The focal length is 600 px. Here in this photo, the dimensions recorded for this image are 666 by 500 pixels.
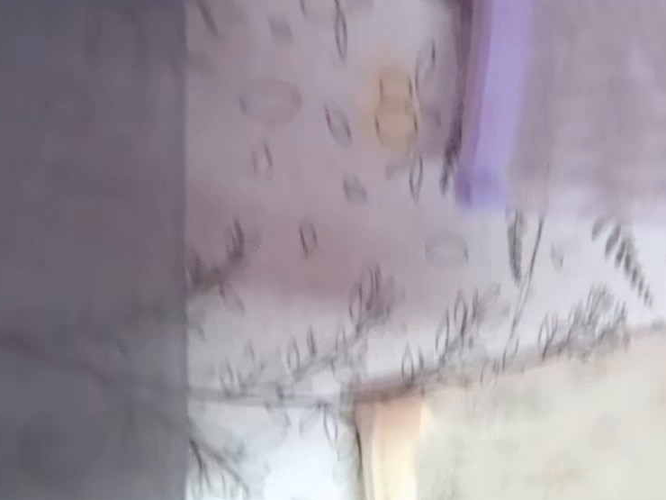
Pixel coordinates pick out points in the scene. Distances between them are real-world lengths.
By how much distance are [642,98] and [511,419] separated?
0.078 metres

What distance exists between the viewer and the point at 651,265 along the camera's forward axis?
0.143 m

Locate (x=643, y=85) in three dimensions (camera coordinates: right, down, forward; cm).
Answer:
(7.3, -3.6, 13.4)

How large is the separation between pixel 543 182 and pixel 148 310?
8.4 centimetres

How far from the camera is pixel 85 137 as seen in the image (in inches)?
4.34

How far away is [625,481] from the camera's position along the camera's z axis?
0.152 meters

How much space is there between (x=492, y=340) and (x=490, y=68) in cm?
5.5

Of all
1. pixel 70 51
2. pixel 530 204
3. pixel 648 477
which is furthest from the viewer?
pixel 648 477

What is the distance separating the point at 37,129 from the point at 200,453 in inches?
2.34

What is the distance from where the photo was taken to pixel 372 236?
0.406 ft

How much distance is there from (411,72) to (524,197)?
0.117 ft

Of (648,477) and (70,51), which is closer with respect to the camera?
(70,51)

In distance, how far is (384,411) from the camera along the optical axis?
0.130 metres

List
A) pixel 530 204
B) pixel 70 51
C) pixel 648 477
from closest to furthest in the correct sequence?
pixel 70 51 < pixel 530 204 < pixel 648 477

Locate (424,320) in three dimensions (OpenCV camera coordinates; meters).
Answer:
(0.020, 0.015, 0.129)

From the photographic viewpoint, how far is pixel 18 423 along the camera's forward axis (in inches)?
4.49

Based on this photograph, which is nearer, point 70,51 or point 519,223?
point 70,51

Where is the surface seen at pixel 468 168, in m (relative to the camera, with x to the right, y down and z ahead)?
(0.029, -0.016, 0.127)

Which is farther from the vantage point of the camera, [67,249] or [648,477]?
[648,477]

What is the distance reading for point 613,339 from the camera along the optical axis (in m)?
0.143

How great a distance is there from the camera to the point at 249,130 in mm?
116

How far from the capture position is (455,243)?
12.9 centimetres
